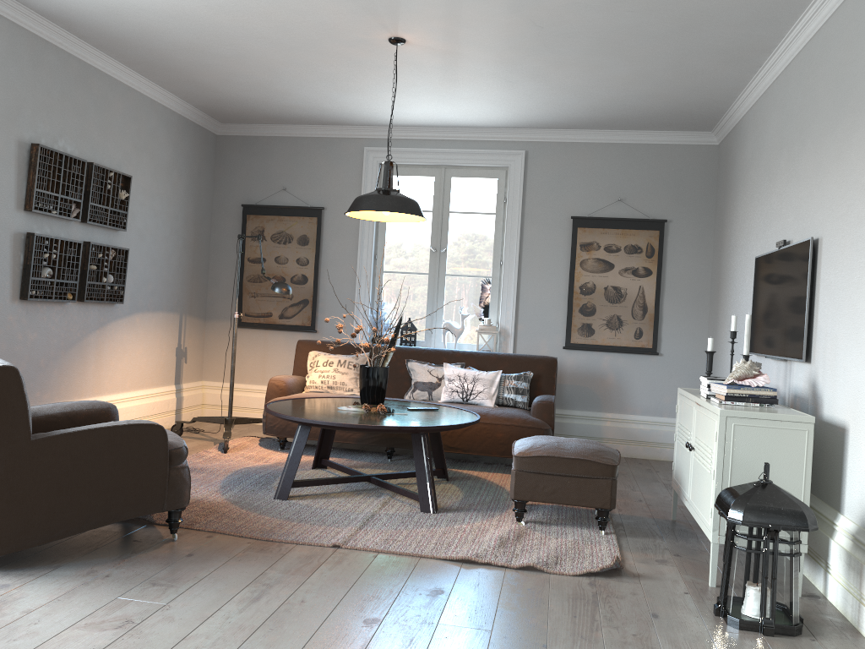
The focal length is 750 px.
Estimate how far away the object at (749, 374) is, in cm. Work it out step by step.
Edge pixels: (726, 377), (769, 382)
Physical size ~ 20.4 cm
Size in the image = sqrt((769 - 726)**2 + (382 - 377)**2) = 43 px
Distance = focal length * physical size / size in the image = 750 * 20.4 / 43 = 355.8 cm
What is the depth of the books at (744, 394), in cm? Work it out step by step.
Edge pixels: (715, 394), (777, 394)
Physical size ~ 29.2 cm
Size in the image = 777 - 715 = 62 px
Distance = focal length * physical size / size in the image = 750 * 29.2 / 62 = 353.2 cm
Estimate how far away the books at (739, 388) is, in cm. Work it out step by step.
Edge pixels: (710, 386), (777, 391)
Physical size ~ 31.4 cm
Size in the image = sqrt((777 - 710)**2 + (391 - 386)**2) = 67 px
Distance = focal length * physical size / size in the image = 750 * 31.4 / 67 = 351.5 cm
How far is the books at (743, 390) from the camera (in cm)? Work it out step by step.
Edge pixels: (710, 388), (777, 391)
Physical size ~ 31.3 cm
Size in the image = sqrt((777 - 710)**2 + (391 - 388)**2) = 67 px
Distance = focal length * physical size / size in the image = 750 * 31.3 / 67 = 350.4 cm
